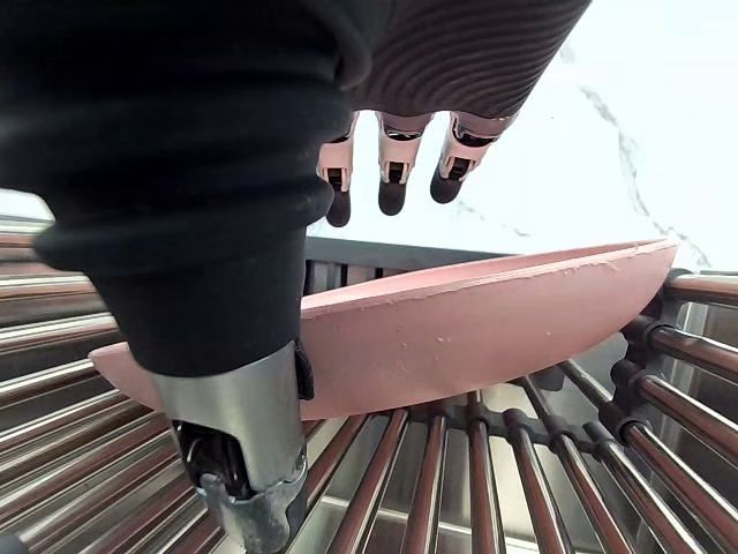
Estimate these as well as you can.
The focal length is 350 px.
Which has more distance from the camera: pixel [453, 317] or pixel [211, 440]?
=> Pixel [453, 317]
Could you estimate how far pixel [262, 404] is from the camera in mm?
=> 62 millimetres
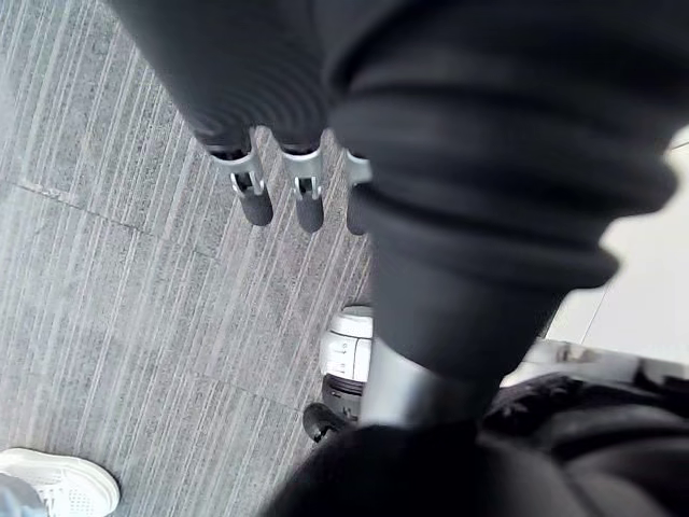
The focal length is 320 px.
Which has more distance from the camera: pixel [251, 109] or pixel [179, 276]?
=> Pixel [179, 276]
Could you estimate how far the grey striped floor at [108, 303] is from the camera in mm?
=> 534 millimetres
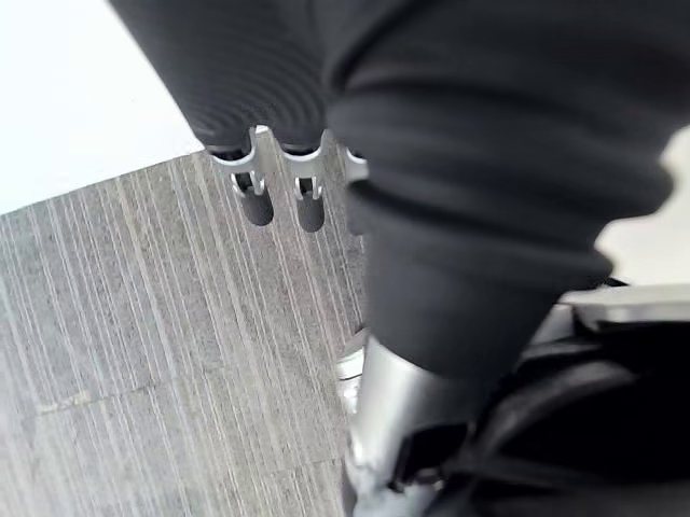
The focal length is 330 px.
Which has more distance from the camera: the grey striped floor at [130, 324] or pixel [210, 21]?
=> The grey striped floor at [130, 324]
Could you estimate how far pixel [229, 228] is from the camera in mm?
=> 535 millimetres
